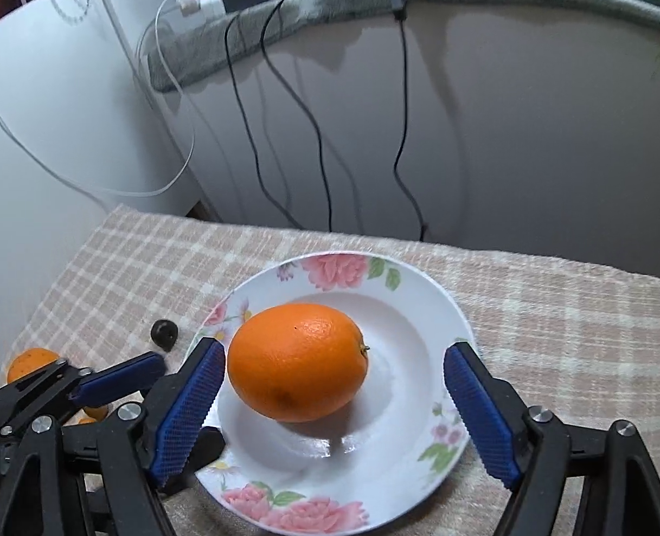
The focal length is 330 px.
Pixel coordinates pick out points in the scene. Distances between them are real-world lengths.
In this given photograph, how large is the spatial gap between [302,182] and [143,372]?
40.8cm

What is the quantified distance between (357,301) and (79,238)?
46.6 cm

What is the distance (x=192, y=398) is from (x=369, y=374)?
12.9 centimetres

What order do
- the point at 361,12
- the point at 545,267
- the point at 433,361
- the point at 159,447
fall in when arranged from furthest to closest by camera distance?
1. the point at 361,12
2. the point at 545,267
3. the point at 433,361
4. the point at 159,447

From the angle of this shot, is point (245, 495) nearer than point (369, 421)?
Yes

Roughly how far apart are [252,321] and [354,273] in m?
0.083

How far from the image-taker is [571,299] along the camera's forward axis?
0.190m

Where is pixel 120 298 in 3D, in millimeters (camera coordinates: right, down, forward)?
(-227, 35, 310)

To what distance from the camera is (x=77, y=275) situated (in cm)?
36.6

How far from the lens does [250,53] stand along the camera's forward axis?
352mm

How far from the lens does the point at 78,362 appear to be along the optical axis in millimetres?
263

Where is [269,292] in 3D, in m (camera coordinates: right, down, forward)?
(-0.042, 0.017, 0.230)

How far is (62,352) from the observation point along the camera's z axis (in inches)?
10.88

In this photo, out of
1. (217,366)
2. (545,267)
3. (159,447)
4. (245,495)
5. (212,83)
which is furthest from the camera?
(212,83)

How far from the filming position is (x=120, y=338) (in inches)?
10.69

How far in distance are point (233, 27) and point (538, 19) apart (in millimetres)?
348

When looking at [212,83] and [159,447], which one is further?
[212,83]

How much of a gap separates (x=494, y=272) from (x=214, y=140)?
1.568 ft

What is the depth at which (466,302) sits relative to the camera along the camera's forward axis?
0.709 ft

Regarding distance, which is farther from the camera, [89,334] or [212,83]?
[212,83]

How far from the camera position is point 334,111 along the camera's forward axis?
0.388 meters

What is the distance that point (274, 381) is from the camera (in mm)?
144

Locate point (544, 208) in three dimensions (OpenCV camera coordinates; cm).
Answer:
(27.5, -7.4, 36.1)
